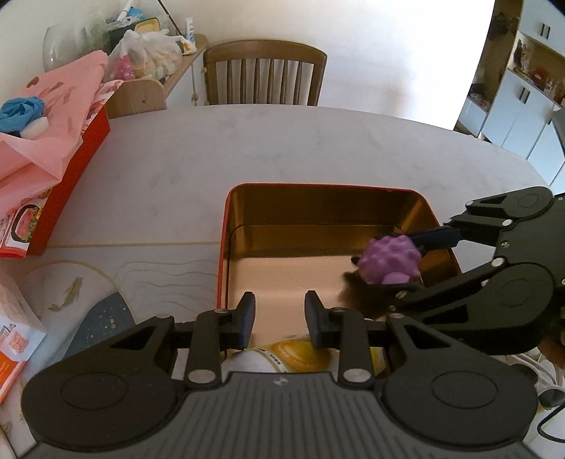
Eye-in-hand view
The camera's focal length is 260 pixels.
**Question:** Point to the purple knobbly toy, then give the depth in cm.
**Answer:** (390, 260), 18.0 centimetres

**Question:** Locate the wooden chair with one point.
**Answer:** (265, 50)

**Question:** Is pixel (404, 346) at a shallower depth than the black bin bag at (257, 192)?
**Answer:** The camera can't see the black bin bag from here.

